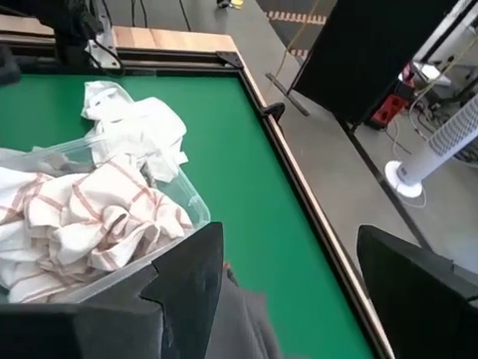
How far apart sideways are the gripper tips and the striped towels located at 71,229, and in what direction? Answer in cm. Left by 22.3 cm
Along the viewing direction, how far away is the striped towels located at 71,229? Answer in cm. 35.4 cm
